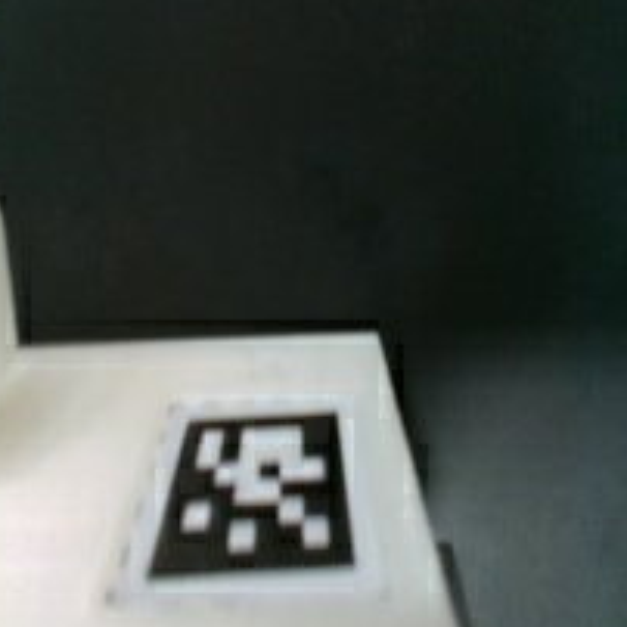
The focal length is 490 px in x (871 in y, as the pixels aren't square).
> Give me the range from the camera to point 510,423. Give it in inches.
3.4 in
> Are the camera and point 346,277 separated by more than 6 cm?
Yes
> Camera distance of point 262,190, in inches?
3.1 in
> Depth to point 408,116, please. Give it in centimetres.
7.6 cm
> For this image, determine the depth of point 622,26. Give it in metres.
0.074 m
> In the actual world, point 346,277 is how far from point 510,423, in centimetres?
3.2 cm
